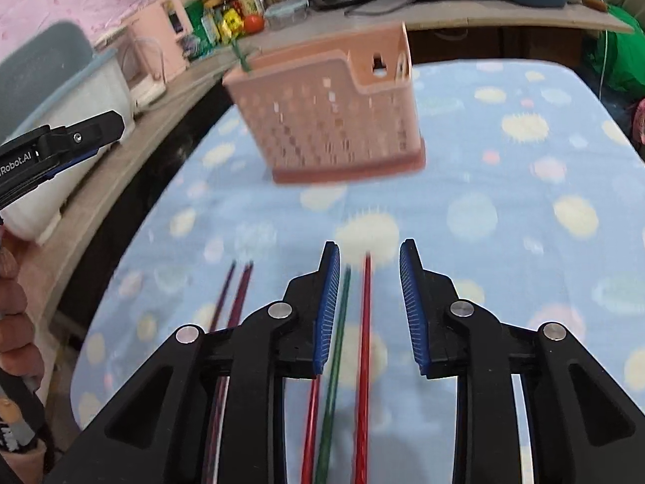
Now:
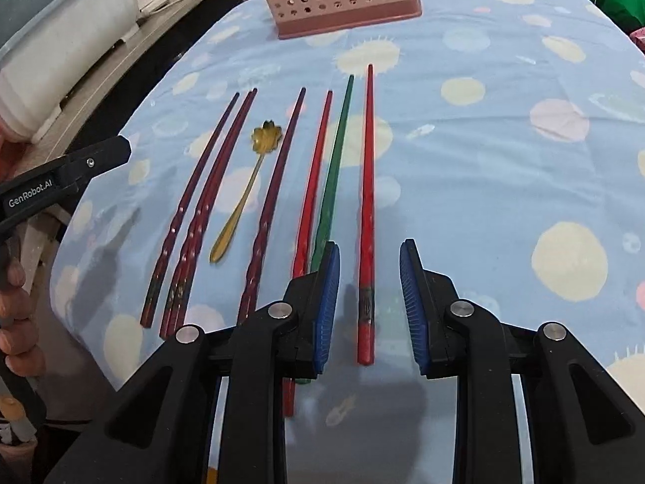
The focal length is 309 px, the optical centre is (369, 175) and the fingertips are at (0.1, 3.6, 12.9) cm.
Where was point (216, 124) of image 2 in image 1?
[216, 299]
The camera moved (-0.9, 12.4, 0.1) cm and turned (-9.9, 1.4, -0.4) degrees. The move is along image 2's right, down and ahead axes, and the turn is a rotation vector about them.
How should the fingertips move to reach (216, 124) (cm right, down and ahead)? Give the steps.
Same point in image 1: (216, 299)
Lens distortion: too large to triangulate
Depth ~ 27.2 cm
Right of the camera ~ -14.9 cm
Down from the camera ~ -5.0 cm
From the fingertips = (right, down, depth) - fingertips = (-14.9, -5.0, 27.2) - (0.1, 3.6, 12.9) = (-15.0, -8.6, 14.3) cm
Between the fingers? no
